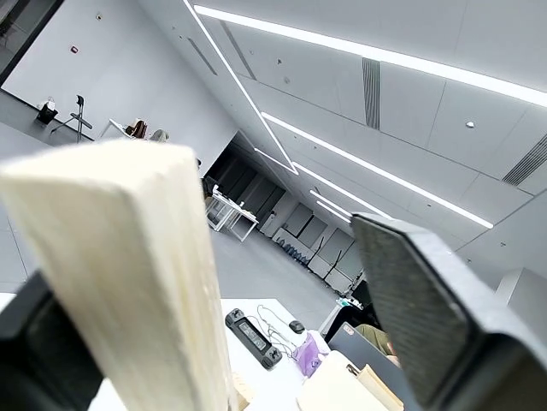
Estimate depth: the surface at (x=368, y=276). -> Approximately 89mm.
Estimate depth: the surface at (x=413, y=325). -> Approximately 69mm.
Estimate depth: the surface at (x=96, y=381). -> Approximately 70mm.
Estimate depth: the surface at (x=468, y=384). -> Approximately 56mm.
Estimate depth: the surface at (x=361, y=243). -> Approximately 89mm.
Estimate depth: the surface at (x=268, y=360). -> Approximately 746mm.
